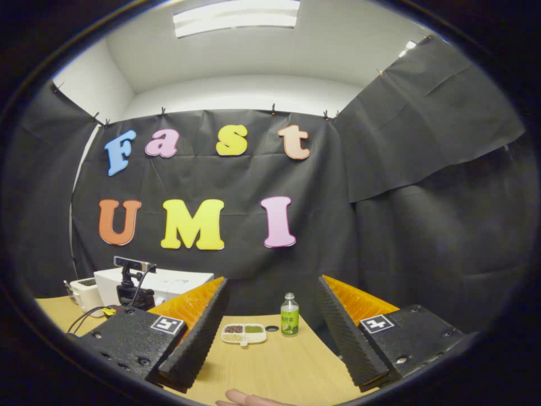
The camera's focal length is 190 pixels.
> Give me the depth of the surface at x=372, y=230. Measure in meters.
0.765 meters.
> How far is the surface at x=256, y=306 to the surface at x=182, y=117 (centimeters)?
143.9 centimeters.
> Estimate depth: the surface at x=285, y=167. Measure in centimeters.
104.4 centimeters.
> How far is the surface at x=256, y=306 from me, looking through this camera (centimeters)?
80.1 centimeters.
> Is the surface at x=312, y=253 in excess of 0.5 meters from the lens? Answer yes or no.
Yes.
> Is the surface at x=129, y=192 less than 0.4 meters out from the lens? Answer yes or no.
No.
